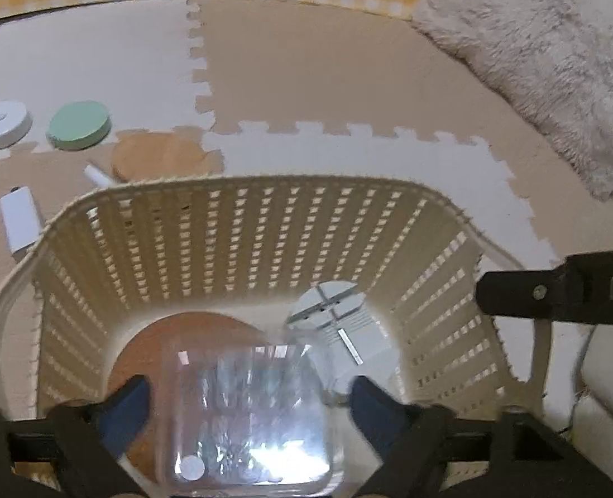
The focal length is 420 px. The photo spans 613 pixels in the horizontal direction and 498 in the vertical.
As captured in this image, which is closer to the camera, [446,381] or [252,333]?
[446,381]

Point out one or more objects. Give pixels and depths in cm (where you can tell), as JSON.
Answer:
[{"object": "basket", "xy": [251, 214], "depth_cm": 18.3}, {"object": "clear box", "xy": [248, 418]}]

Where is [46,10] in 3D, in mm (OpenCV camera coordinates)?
(-329, -332, 409)

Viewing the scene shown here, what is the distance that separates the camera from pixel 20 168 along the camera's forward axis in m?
0.263

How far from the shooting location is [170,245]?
7.36 inches

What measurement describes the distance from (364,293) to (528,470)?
17.0 centimetres

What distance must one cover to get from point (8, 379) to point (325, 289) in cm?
18.9

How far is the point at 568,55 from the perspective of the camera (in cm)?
37.5

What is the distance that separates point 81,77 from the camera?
0.337m

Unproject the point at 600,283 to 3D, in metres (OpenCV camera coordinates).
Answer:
(0.083, 0.007, 0.095)

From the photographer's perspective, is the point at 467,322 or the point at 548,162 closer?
the point at 467,322

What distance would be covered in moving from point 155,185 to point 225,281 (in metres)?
0.076

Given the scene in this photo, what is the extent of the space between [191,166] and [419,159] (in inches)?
7.88

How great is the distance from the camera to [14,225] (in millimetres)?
199

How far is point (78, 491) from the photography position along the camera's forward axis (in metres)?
0.058

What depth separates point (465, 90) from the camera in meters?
0.462

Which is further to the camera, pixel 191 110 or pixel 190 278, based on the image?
pixel 191 110

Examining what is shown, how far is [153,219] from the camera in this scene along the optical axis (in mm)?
170
